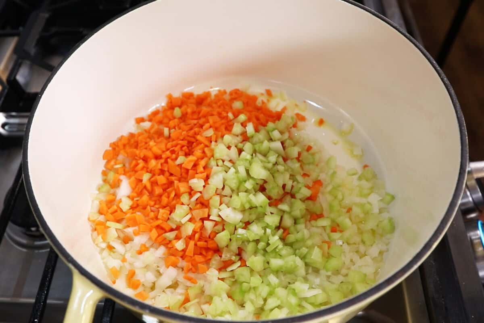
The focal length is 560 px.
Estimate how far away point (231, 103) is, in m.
0.48
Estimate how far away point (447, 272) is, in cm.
36.5
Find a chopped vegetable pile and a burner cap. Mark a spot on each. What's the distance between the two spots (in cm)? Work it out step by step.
Chopped vegetable pile: at (236, 210), depth ≈ 40.8 cm
Burner cap: at (26, 238), depth ≈ 41.7 cm
Gap across the image ≈ 15.7 cm
Depth gap = 41.7 - 40.8 = 0.9 cm
Total distance = √(gap across the image² + depth gap²) = √(15.7² + 0.9²) = 15.7 cm
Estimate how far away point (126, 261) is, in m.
0.40
